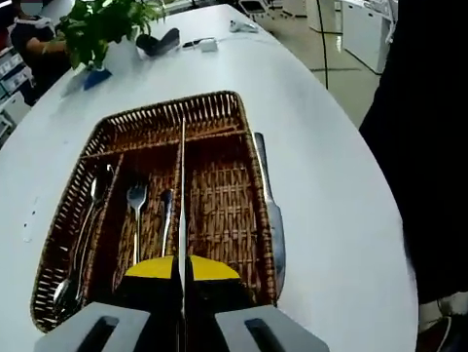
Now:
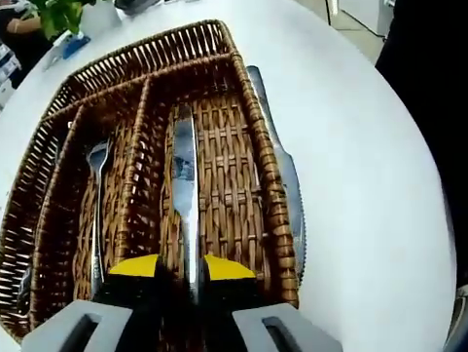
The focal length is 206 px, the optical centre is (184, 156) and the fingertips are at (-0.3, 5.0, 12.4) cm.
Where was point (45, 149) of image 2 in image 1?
[82, 183]
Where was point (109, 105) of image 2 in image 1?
[143, 155]
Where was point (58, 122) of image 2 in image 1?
[94, 161]
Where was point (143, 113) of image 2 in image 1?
[179, 173]
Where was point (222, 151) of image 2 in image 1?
[232, 202]
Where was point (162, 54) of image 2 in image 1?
[187, 113]
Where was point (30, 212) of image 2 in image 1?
[68, 234]
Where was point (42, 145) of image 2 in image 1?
[80, 179]
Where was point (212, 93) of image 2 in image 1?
[227, 156]
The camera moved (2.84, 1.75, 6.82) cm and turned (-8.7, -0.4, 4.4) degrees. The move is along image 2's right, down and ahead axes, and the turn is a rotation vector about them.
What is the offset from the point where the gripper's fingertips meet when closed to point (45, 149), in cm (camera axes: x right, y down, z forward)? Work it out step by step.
In image 1: (82, 183)
Lens distortion: too large to triangulate
Estimated depth ≈ 22.2 cm
Right of the camera ≈ -18.0 cm
Down from the camera ≈ -0.8 cm
From the fingertips = (right, down, depth) - fingertips = (-18.0, -0.8, 22.2) - (-0.3, 5.0, 12.4) = (-17.7, -5.8, 9.8) cm
Would the fingertips close on that exact spot? no
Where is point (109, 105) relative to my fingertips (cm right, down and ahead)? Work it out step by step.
In image 1: (143, 155)
Lens distortion: too large to triangulate
Estimated depth ≈ 20.6 cm
Right of the camera ≈ -8.0 cm
Down from the camera ≈ -5.4 cm
From the fingertips = (right, down, depth) - fingertips = (-8.0, -5.4, 20.6) - (-0.3, 5.0, 12.4) = (-7.7, -10.4, 8.2) cm
Would the fingertips close on that exact spot? no
